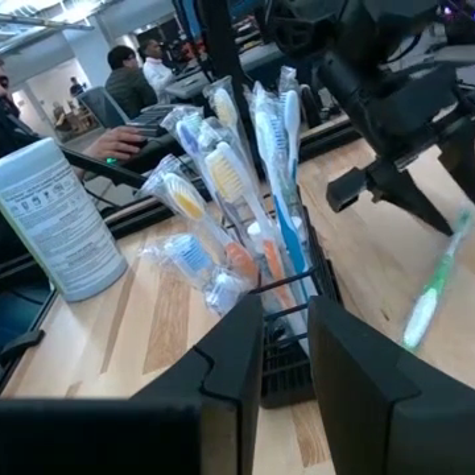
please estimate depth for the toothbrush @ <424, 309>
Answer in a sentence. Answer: Along the camera's viewing axis, the toothbrush @ <424, 309> is 12.9 inches out.
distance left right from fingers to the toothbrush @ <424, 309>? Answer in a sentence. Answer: The off-center distance of the toothbrush @ <424, 309> from the gripper centerline is 5.0 inches right.
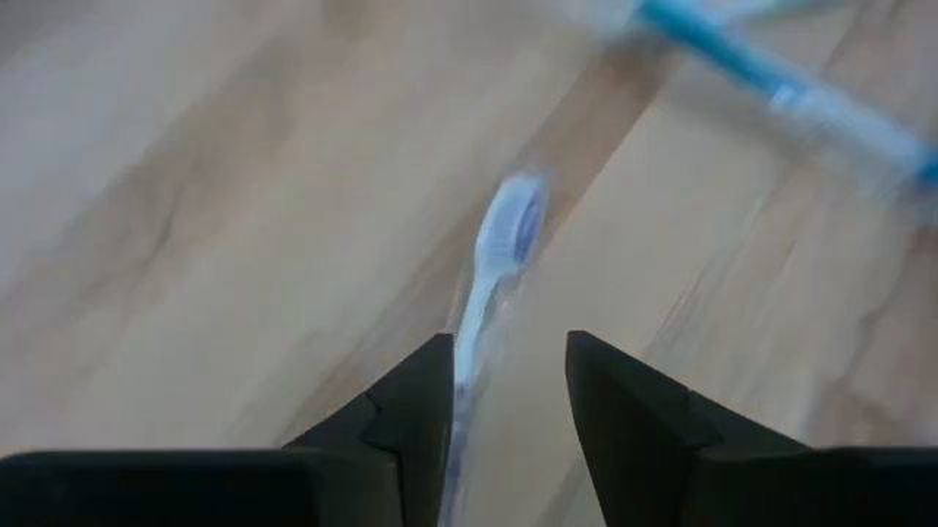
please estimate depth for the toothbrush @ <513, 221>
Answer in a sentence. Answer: Along the camera's viewing axis, the toothbrush @ <513, 221> is 5.9 inches out.
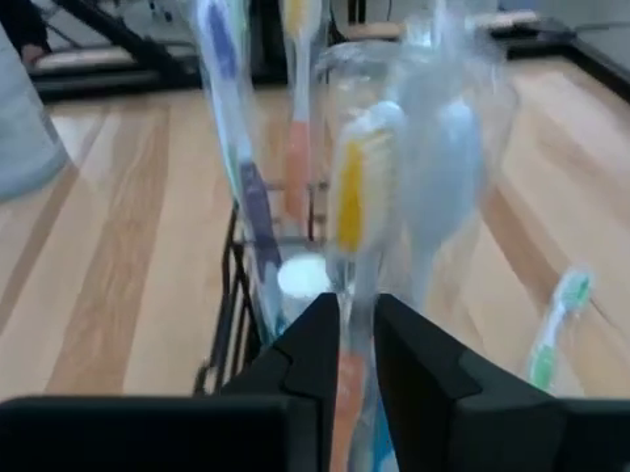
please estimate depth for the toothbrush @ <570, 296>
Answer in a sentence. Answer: Along the camera's viewing axis, the toothbrush @ <570, 296> is 10.7 inches out.
